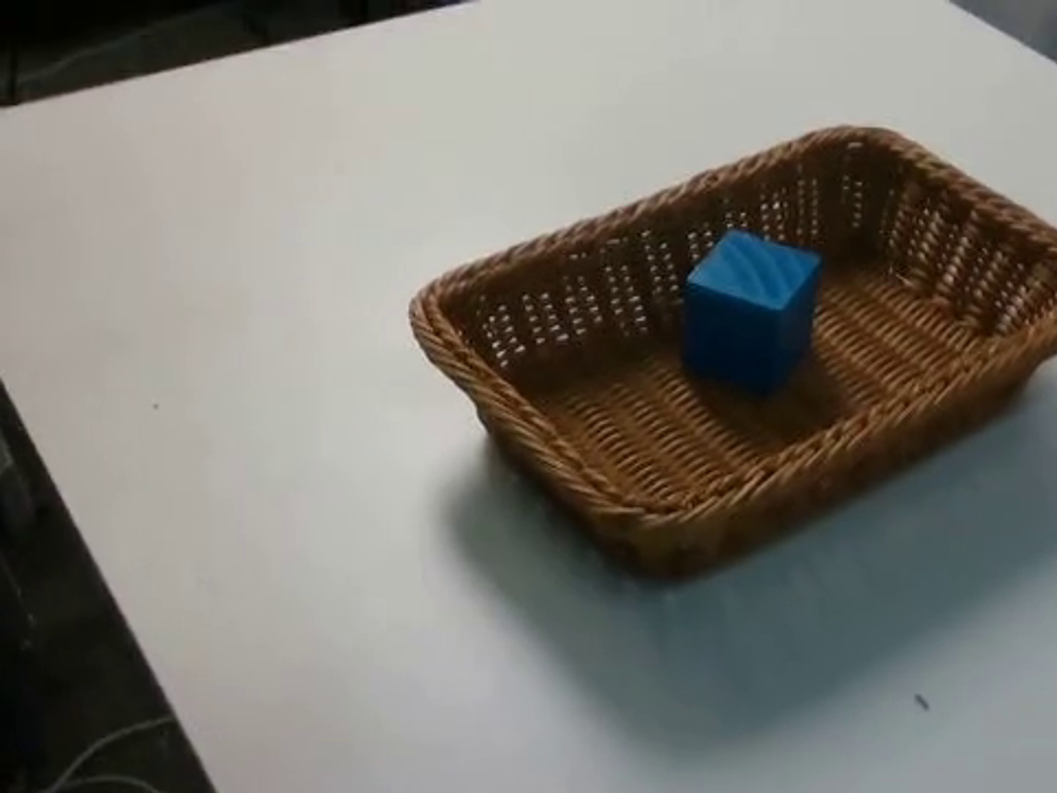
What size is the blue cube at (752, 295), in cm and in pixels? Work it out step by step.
True size ~ 7.1 cm
Endpoints: (725, 383), (769, 240)
Size in the image = sqrt((769 - 725)**2 + (383 - 240)**2) = 150 px
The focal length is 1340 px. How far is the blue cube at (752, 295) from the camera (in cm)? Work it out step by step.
Distance = focal length * true size / size in the image = 1340 * 7.1 / 150 = 63.4 cm
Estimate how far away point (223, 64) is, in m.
0.88
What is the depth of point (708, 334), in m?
0.64
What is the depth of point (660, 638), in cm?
55.5
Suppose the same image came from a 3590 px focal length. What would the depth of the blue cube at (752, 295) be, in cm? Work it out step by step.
Distance = focal length * true size / size in the image = 3590 * 7.1 / 150 = 169.9 cm
